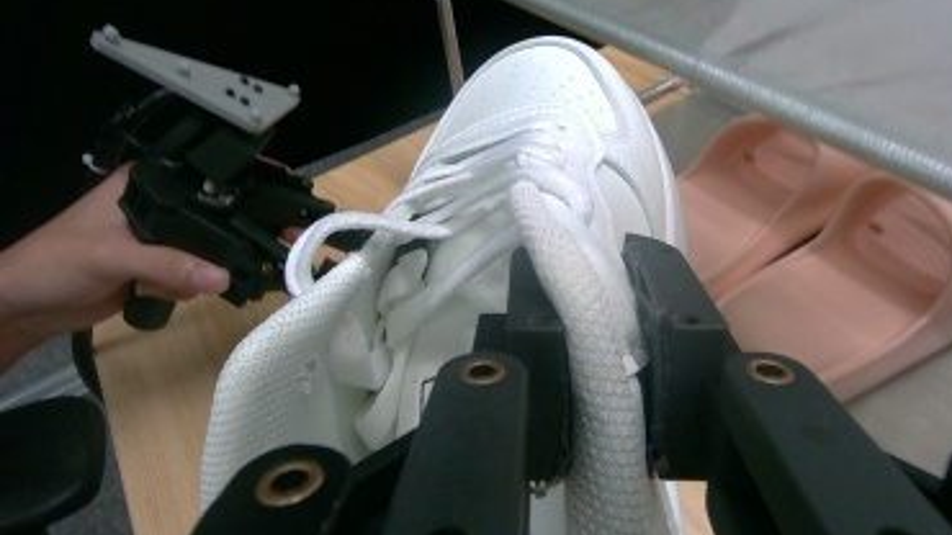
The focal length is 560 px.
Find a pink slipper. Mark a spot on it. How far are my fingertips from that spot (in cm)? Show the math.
Where the fingertips would meet: pixel (588, 281), depth ≈ 11.2 cm
Pink slipper: pixel (912, 268), depth ≈ 36.0 cm
Forward = object depth - fingertip depth = 36.0 - 11.2 = 24.8 cm
Right of the fingertips ≈ 22.9 cm
Down from the fingertips ≈ 0.7 cm
Straight-line distance = sqrt(forward^2 + right^2 + down^2) = sqrt(24.8^2 + 22.9^2 + 0.7^2) = 33.8 cm
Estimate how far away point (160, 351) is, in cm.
38.2
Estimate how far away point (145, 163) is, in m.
0.28
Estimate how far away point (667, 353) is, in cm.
7.5
